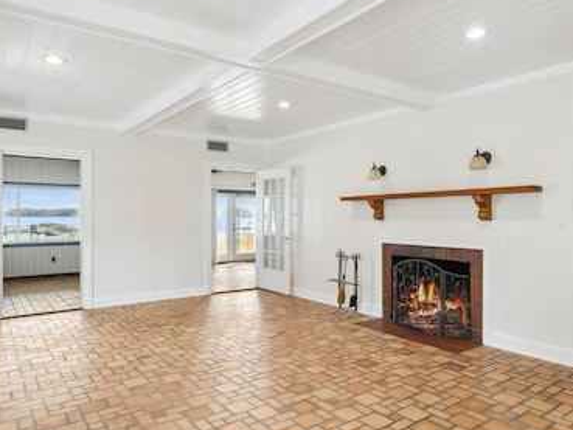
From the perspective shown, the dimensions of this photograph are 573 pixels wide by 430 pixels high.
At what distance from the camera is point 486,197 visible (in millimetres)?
4246

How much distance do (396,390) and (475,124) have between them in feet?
9.15

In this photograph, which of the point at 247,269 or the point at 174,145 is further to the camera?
the point at 247,269

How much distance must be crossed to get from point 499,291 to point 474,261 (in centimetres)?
38

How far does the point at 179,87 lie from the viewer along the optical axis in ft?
14.9

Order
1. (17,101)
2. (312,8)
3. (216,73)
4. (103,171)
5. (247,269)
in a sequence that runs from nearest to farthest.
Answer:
(312,8), (216,73), (17,101), (103,171), (247,269)

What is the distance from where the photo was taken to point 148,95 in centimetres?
498

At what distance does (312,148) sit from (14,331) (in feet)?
14.6

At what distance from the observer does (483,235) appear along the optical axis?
4.38 m

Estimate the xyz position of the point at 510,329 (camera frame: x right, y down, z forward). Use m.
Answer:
(2.15, 1.10, 4.12)

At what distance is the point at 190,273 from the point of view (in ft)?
23.2

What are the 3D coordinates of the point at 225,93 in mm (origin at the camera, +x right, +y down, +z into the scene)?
(-615, -1252, 4731)

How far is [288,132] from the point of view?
7.02 m

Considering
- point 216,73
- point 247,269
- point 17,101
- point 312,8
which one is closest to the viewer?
point 312,8

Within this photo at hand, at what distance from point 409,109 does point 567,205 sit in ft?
6.87

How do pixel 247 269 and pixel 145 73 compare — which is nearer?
pixel 145 73

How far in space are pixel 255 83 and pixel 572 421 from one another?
3675 mm

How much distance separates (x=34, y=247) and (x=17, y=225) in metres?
0.55

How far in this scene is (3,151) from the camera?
5812 millimetres

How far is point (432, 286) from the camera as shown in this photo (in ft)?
16.2

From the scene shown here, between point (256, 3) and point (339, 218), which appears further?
point (339, 218)

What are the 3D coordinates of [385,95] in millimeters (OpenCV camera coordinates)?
(971, -1152, 4317)

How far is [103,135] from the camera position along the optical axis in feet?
21.0
